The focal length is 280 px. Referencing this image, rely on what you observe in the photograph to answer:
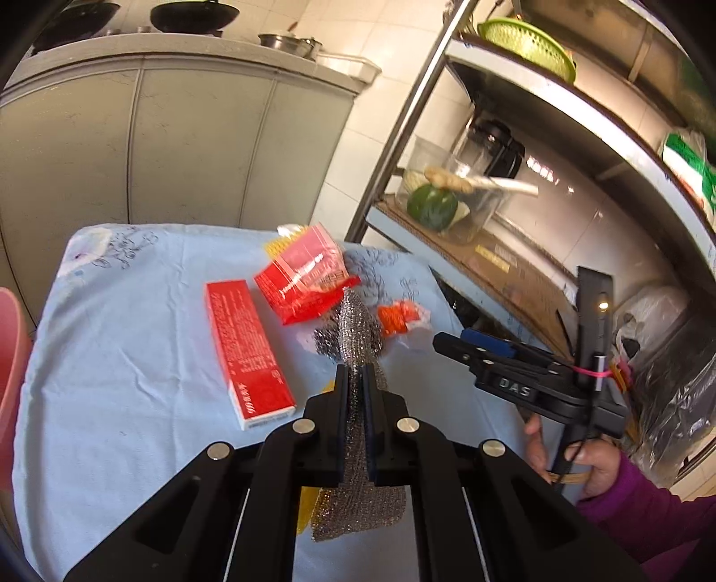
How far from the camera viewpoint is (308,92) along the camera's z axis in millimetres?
684

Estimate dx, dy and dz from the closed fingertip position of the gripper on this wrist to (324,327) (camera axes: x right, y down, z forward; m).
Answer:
(-0.030, -0.014, 0.121)

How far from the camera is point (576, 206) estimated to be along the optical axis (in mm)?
571

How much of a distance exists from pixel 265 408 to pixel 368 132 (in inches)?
39.45

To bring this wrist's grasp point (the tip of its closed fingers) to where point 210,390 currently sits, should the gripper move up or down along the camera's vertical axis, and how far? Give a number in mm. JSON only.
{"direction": "down", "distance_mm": 33}

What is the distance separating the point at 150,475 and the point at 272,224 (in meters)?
1.02

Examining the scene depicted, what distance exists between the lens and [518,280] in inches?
20.56

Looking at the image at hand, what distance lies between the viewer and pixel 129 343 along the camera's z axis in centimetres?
17.7

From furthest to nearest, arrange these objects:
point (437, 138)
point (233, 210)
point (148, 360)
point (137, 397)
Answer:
point (233, 210) > point (437, 138) > point (148, 360) > point (137, 397)

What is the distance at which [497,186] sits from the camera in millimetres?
462

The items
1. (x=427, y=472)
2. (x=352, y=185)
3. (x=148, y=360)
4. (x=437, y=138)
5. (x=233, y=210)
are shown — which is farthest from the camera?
(x=352, y=185)

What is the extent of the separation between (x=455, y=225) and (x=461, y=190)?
0.08m

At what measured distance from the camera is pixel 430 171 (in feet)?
1.50

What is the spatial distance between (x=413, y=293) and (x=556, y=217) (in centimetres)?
60.4

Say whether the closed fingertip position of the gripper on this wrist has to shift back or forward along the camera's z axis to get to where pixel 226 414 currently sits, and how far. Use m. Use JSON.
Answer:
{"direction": "forward", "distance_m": 0.050}

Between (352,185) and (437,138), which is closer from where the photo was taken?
(437,138)

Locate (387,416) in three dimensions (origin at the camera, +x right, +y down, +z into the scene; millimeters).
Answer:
(11, 39, 89)

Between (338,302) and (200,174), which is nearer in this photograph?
(338,302)

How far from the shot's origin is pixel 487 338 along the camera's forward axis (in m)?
0.26

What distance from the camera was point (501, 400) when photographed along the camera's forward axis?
0.964 ft

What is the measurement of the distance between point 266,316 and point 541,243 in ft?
2.59

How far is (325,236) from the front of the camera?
26.2 cm

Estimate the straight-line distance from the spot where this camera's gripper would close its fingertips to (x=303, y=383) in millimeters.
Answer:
114

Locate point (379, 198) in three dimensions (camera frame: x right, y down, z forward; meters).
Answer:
(0.047, -0.216, 0.535)

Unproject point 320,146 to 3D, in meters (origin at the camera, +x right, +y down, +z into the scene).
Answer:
(-0.136, -0.592, 0.914)

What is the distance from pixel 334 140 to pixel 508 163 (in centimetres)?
68.4
